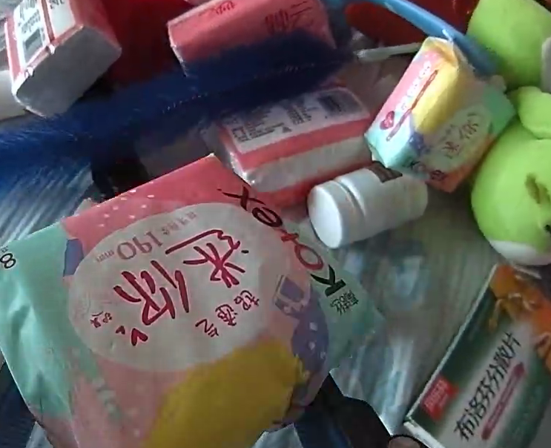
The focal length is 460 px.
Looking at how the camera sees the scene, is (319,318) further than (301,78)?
No

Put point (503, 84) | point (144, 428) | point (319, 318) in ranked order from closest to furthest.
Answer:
point (144, 428)
point (319, 318)
point (503, 84)

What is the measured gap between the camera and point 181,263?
9.7 centimetres

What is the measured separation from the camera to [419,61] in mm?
265

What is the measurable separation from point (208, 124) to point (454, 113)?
0.165 metres

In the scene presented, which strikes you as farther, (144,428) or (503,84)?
(503,84)

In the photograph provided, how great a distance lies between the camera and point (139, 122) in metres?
0.296

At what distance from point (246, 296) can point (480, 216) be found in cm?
28.2

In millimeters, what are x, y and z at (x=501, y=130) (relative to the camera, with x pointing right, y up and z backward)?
(168, 66, -301)

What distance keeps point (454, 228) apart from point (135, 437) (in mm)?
334

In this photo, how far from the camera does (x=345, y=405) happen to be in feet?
0.311

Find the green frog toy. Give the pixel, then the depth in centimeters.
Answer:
[531, 145], 27.9 centimeters

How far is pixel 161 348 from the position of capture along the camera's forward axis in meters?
0.085

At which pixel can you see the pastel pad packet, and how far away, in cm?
(175, 323), 8.8 cm

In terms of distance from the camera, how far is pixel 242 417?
8.5 cm

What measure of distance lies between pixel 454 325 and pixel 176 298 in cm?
26.9

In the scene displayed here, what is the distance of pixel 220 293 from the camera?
0.095 m

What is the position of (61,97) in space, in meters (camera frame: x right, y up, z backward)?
(-0.156, 0.097, -0.308)

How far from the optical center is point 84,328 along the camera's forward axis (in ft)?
0.275
